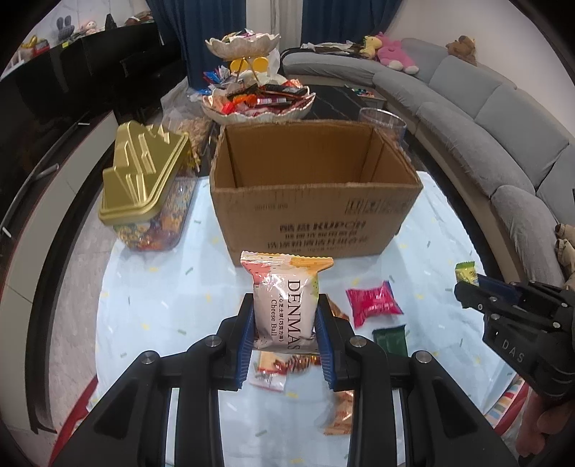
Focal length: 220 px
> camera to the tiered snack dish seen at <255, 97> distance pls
422 millimetres
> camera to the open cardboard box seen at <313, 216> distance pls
236 millimetres
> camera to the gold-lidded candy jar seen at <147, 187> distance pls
261 millimetres
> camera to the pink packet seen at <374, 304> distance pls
262 millimetres
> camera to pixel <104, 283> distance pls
292 millimetres
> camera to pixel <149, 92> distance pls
1305 millimetres
